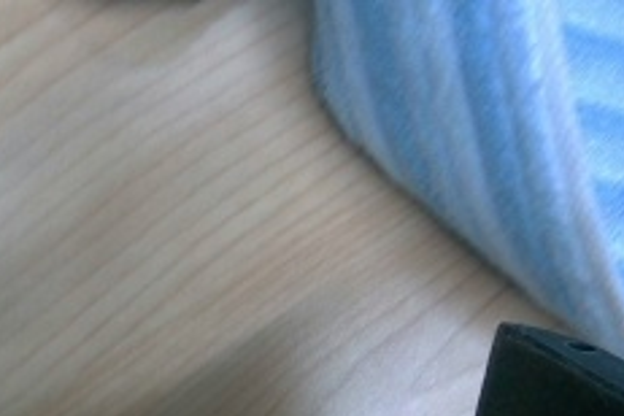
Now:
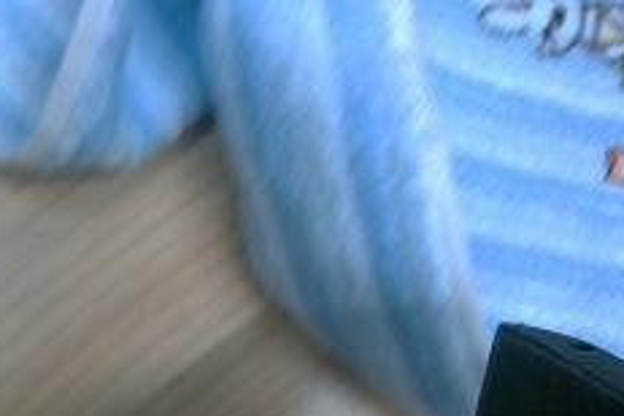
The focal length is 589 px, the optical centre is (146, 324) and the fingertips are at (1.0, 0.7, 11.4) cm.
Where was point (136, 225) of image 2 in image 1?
[212, 54]
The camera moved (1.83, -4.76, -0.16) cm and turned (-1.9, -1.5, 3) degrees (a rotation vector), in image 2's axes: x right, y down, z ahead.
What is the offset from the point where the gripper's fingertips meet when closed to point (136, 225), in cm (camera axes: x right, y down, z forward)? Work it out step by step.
Match in image 1: (212, 54)
Lens distortion: small
Corrected for the turn = (212, 54) rotated by (1.9, 1.5, -3) degrees = (214, 26)
Shift in y = 26 - 225 = -199 px
Pixels from centre = 26 - 324 = -298 px
Depth = (focal length * move down - pixels from centre * move ahead) / shift = (589 * (-4.76) - (-298) * (-0.16)) / (-199) = (-2803.64 - 47.68) / (-199) = -2851.32 / (-199) = 14.3 cm
Right of the camera = (x - centre x) * depth / focal length = (136 - 146) * 14.3 / 589 = -0.2 cm
Down from the camera = (y - centre y) * depth / focal length = (225 - 324) * 14.3 / 589 = -2.4 cm
Offset = (right, down, depth) - fingertips = (-0.2, -2.4, 14.3) - (1.0, 0.7, 11.4) = (-1.2, -3.1, 2.9) cm
Between the fingers? no
